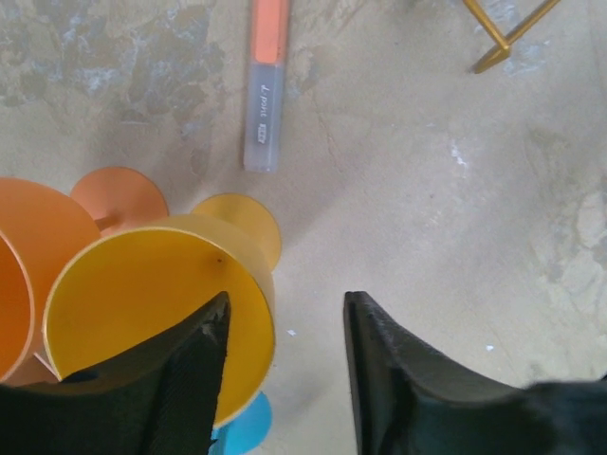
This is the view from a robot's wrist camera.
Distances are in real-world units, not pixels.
The spot at (3, 153) and the spot at (532, 284) are 0.41 meters apart.
The nearer to the camera, of the spot at (500, 40) and the spot at (374, 254), is the spot at (500, 40).
From the lens, the spot at (40, 333) is about 0.15 meters away.
The distance separating the spot at (45, 54) and the spot at (374, 254) is roughly 0.27 meters.
The picture puts the spot at (144, 92) at a depth of 0.29 meters.
